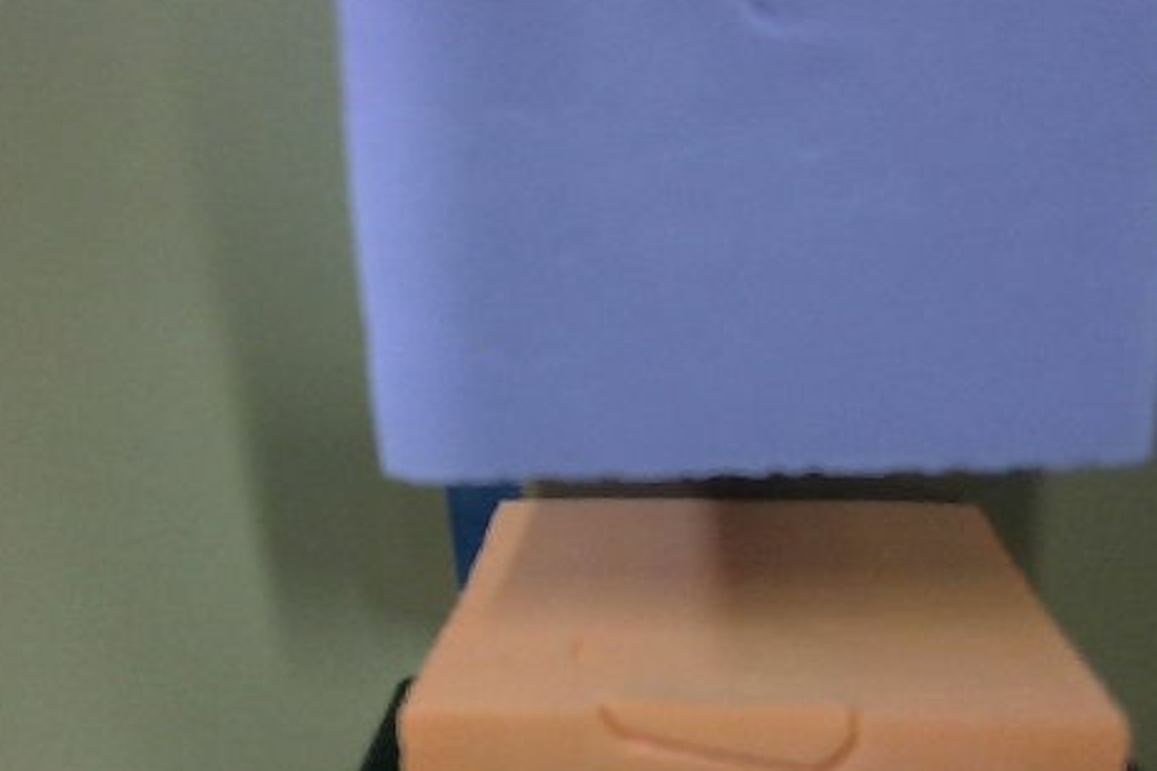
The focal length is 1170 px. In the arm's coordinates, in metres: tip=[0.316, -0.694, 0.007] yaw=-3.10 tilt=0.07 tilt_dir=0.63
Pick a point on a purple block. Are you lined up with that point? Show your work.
Purple block: pixel (765, 153)
Where the gripper would land: (728, 723)
Error right in the picture ≈ 0.003 m
Error up in the picture ≈ 0.075 m
Picture right, in the arm's axes = (cos(yaw), sin(yaw)) = (cos(-3.10), sin(-3.10)) = (-0.999, -0.042)
Picture up, in the arm's axes = (-sin(yaw), cos(yaw)) = (0.042, -0.999)
Move = error right · picture right + error up · picture up = 0.003 · (-0.999, -0.042) + 0.075 · (0.042, -0.999) = (0.000, -0.075) m
Goal = tip + move = (0.316, -0.694) + (0.000, -0.075) = (0.316, -0.769) m
Length of the move = √(0.000² + (-0.075)²) = 0.075 m
Lined up (within 0.02 m)? 0.075 ≥ 0.02, so no
